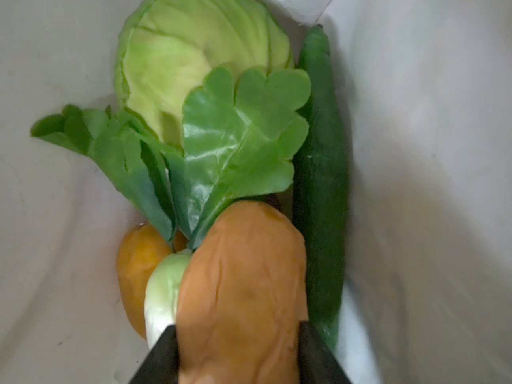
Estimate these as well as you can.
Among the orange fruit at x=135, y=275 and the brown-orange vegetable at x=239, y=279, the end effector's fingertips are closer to the brown-orange vegetable.
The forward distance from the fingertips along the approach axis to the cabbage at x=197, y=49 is 5.4 cm.
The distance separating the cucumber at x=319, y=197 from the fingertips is 6.4 cm.
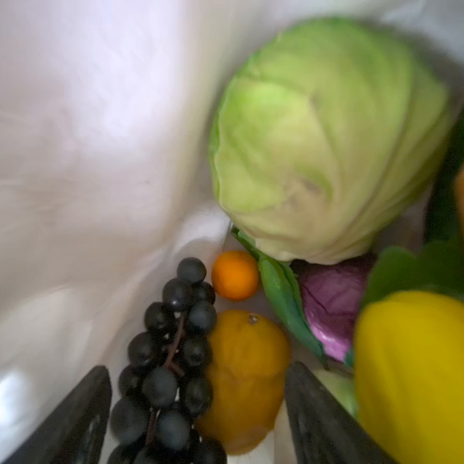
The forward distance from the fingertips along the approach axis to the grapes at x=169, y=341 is 4.5 cm.
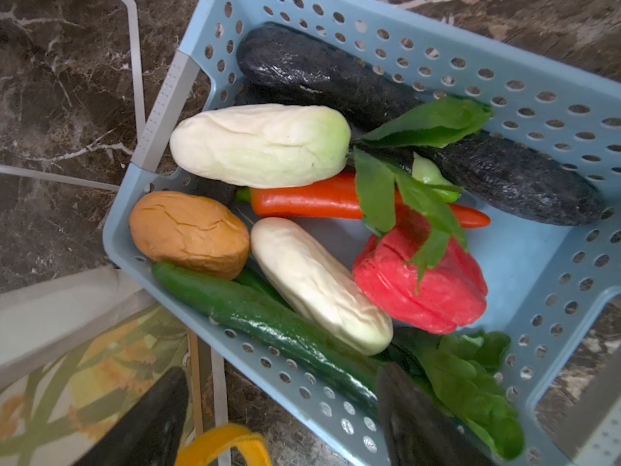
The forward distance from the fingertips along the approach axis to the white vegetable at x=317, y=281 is 8.6 cm.
